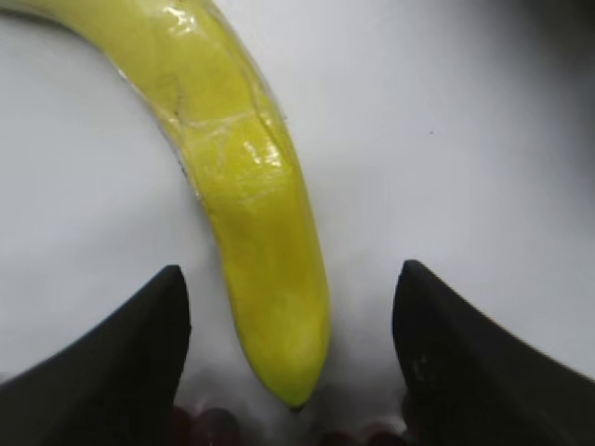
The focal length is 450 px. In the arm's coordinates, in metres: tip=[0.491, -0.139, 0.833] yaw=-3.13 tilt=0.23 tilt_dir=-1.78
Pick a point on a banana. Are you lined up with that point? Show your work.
Banana: at (177, 48)
Spot straight below the gripper: (291, 279)
Gap right in the picture: about -0.031 m
Gap up in the picture: about 0.066 m
Picture right, in the arm's axes = (cos(yaw), sin(yaw)) = (cos(-3.13), sin(-3.13)) = (-1.000, -0.012)
Picture up, in the arm's axes = (-sin(yaw), cos(yaw)) = (0.012, -1.000)
Move = gap right * picture right + gap up * picture up = -0.031 * (-1.000, -0.012) + 0.066 * (0.012, -1.000) = (0.032, -0.066) m
Target = tip + move = (0.491, -0.139) + (0.032, -0.066) = (0.523, -0.205) m
Distance to move = sqrt(0.032^2 + (-0.066)^2) = 0.073 m
Lined up (within 0.02 m)? 0.073 >= 0.02, so no
